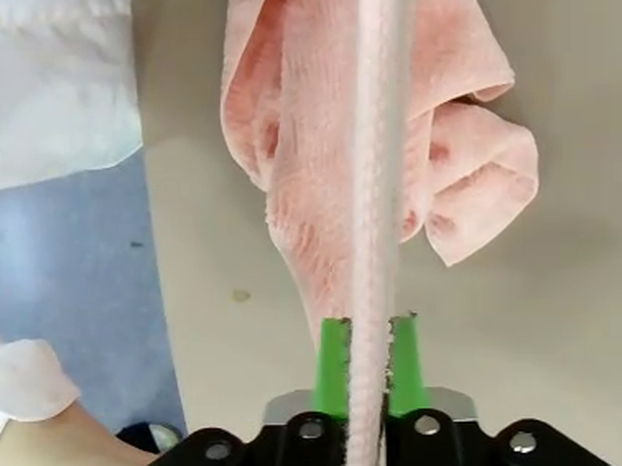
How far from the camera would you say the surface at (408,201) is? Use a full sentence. By my estimate, the surface at (408,201) is 43.4 centimetres from the camera.
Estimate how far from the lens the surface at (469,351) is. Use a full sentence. The camera sees the surface at (469,351) at a depth of 57.1 centimetres.
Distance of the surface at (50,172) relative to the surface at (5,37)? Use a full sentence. A straight line from the surface at (5,37) to the surface at (50,172) would be 17.2 centimetres long.
